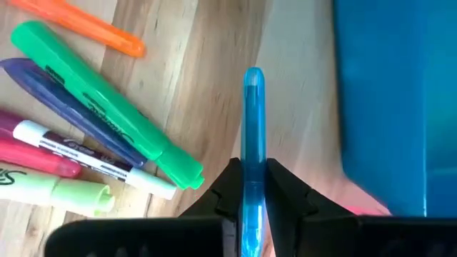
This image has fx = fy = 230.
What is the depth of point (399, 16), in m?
0.103
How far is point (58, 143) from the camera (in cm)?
12.4
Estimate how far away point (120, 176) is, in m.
0.131
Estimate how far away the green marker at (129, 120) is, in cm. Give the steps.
True size ≈ 12.1 cm
Edges: (19, 25), (201, 183)
Size in pixels = √((201 - 19)² + (183 - 25)²) = 241 px
Distance = focal length · true size / size in pixels = 230 · 12.1 / 241 = 11.5 cm
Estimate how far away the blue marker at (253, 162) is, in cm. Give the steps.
True size ≈ 1.0 cm
Edges: (241, 162), (265, 162)
Size in pixels = 265 - 241 = 24 px
Distance = focal length · true size / size in pixels = 230 · 1.0 / 24 = 9.6 cm
